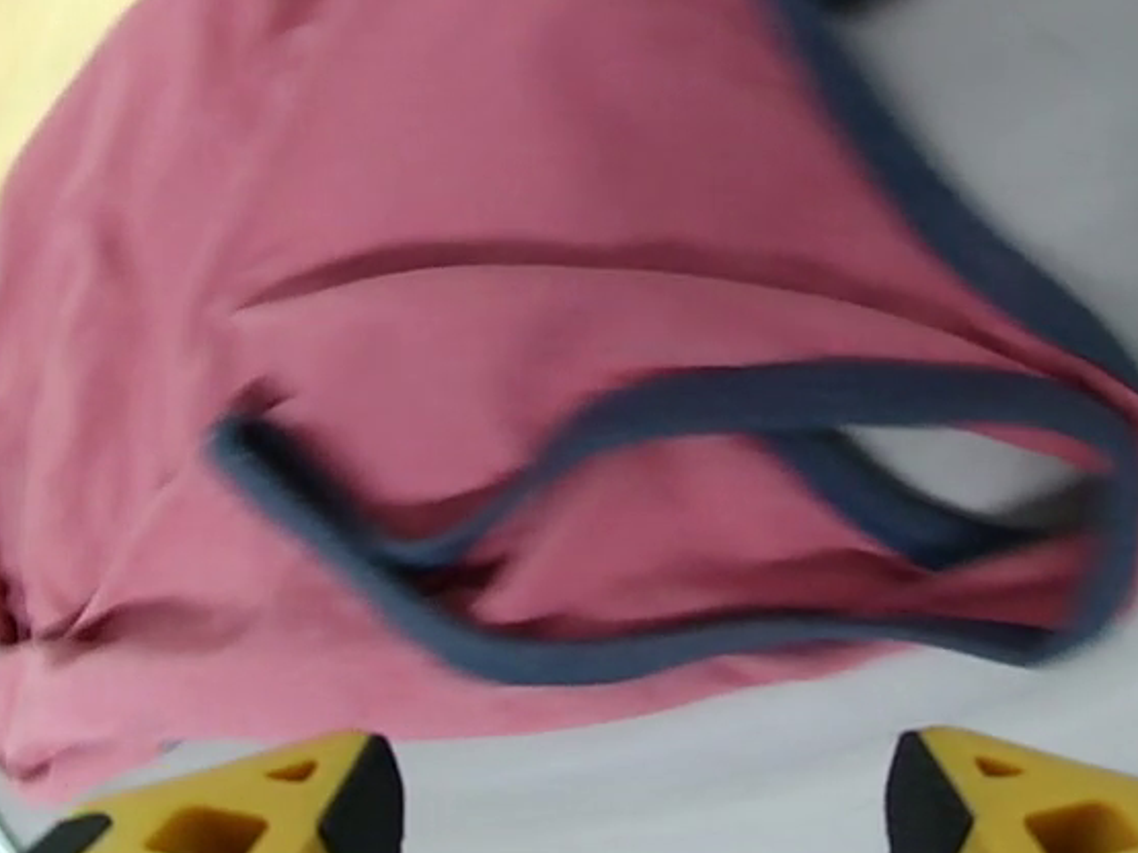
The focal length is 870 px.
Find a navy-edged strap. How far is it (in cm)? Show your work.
Position in the image: (791, 399)
Edges: (675, 374), (689, 662)
Apparent span = sqrt((689 - 675)^2 + (662 - 374)^2) = 288 px
Real span ≈ 7.1 cm
Depth = focal length * real span / apparent span = 870 * 7.1 / 288 = 21.4 cm
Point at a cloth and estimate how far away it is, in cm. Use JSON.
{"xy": [448, 290], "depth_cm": 23.2}
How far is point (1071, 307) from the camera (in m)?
0.178
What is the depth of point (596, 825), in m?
0.224
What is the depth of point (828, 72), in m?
0.197
